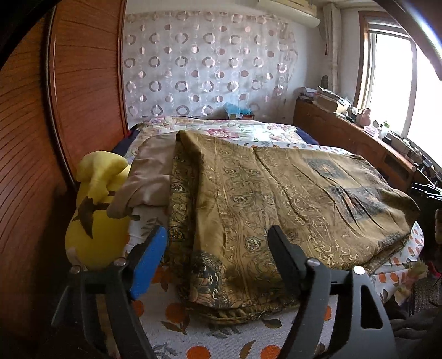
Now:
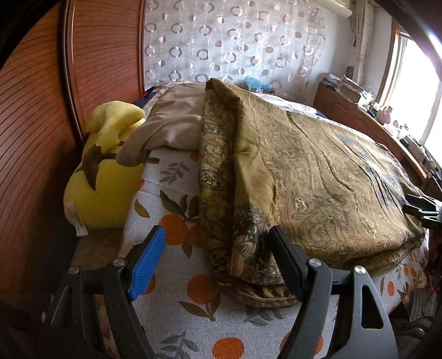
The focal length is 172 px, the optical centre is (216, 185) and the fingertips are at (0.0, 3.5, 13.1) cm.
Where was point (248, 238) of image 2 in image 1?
[200, 275]
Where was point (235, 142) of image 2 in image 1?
[197, 197]
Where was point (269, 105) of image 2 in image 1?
[234, 147]
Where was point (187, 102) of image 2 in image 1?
[159, 160]
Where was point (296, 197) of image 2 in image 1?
[248, 239]
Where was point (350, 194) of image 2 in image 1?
[303, 226]
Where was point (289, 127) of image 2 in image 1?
[251, 169]
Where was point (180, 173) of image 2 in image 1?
[156, 226]
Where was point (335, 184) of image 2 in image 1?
[292, 217]
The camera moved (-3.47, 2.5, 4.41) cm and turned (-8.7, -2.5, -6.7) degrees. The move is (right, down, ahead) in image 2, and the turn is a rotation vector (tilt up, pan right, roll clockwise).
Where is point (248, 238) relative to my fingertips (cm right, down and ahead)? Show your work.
Match in image 1: (200, 275)
Lens distortion: too large to triangulate
Depth by eye ~ 10.0 cm
Right of the camera ~ 2.0 cm
Down from the camera ~ 3.2 cm
Offset = (right, down, depth) - fingertips = (2.0, 3.2, 10.0) - (0.0, 3.5, 13.1) = (2.0, -0.3, -3.1) cm
Between the fingers? maybe
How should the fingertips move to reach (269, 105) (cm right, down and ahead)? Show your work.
Match in image 1: (234, 147)
Lens distortion: too large to triangulate
Depth by eye ~ 28.8 cm
Right of the camera ~ 10.0 cm
Down from the camera ~ -15.2 cm
Offset = (right, down, depth) - fingertips = (10.0, -15.2, 28.8) - (0.0, 3.5, 13.1) = (10.0, -18.7, 15.7) cm
Between the fingers? no
